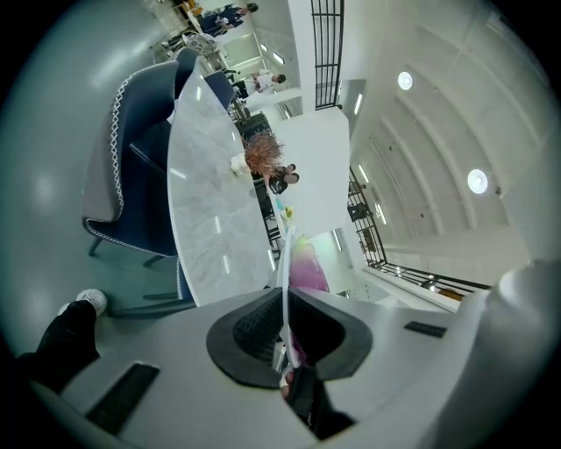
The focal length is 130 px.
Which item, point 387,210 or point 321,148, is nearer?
point 321,148

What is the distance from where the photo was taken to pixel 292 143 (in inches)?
149.28

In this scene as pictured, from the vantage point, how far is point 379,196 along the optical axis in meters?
6.335

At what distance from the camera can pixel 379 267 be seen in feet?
14.413

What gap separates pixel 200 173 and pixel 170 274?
1.624ft

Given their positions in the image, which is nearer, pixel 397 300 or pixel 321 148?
pixel 397 300

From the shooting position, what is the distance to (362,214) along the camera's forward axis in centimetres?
484.2

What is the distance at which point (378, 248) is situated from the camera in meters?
4.716

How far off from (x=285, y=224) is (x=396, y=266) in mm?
4716

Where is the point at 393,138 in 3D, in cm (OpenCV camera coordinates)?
(481.4, -376.6, 419.3)

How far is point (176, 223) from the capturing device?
23.2cm

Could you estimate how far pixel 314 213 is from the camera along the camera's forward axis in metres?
3.503

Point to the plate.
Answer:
(286, 271)

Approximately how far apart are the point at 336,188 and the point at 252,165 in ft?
11.122

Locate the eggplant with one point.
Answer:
(306, 269)

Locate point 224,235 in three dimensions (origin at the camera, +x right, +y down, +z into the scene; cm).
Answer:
(-18.5, 3.6, 40.2)

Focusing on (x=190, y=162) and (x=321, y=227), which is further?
(x=321, y=227)

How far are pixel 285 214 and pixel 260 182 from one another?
2.468 feet

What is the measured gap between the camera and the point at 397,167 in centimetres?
464.8
